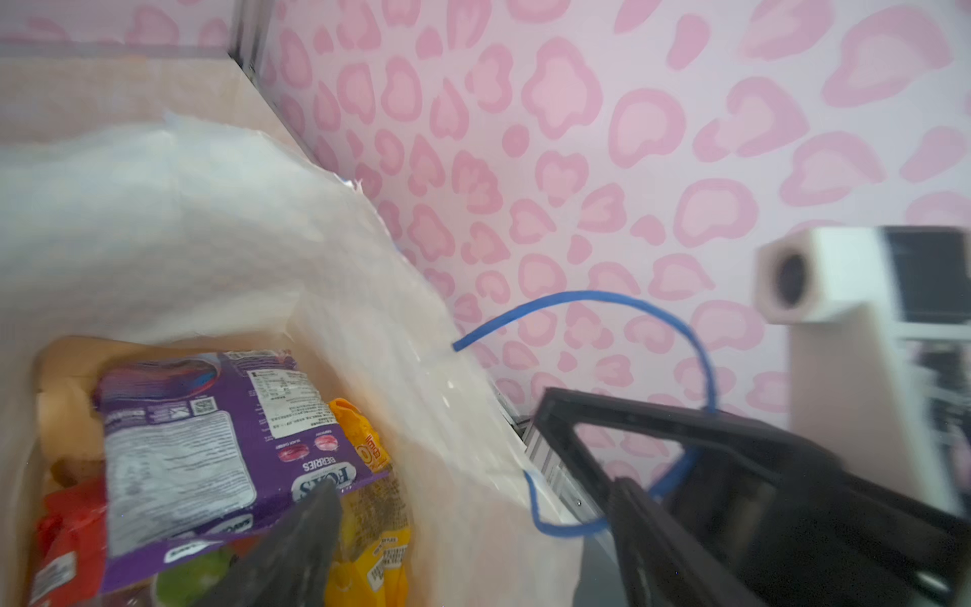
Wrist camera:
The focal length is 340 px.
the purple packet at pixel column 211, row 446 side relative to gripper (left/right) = Left.
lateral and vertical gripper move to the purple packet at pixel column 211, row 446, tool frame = 15.8 cm to the left, 7.9 cm down.
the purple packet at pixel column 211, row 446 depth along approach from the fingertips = 9.0 cm.
